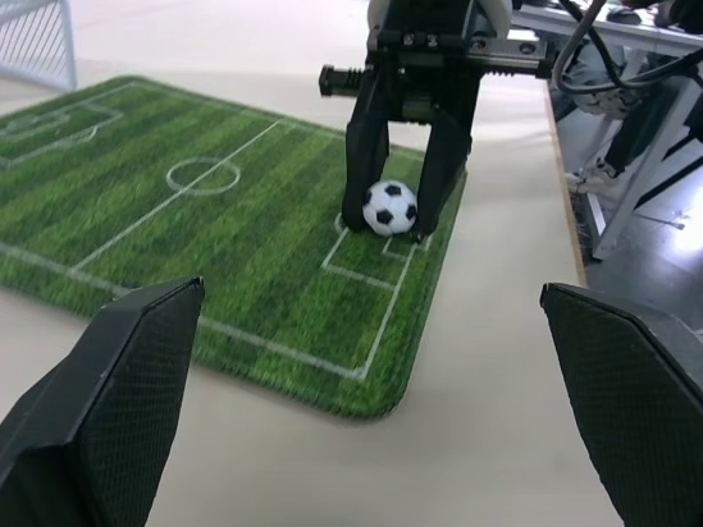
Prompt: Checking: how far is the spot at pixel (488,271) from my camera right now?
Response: About 21.7 centimeters

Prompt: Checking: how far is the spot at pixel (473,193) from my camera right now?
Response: About 27.5 centimeters

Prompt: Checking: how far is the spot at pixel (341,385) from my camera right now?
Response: About 14.9 centimeters

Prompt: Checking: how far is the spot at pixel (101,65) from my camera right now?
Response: About 35.2 centimeters

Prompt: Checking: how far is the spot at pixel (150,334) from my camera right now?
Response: About 7.5 centimeters

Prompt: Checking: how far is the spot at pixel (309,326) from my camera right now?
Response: About 16.7 centimeters

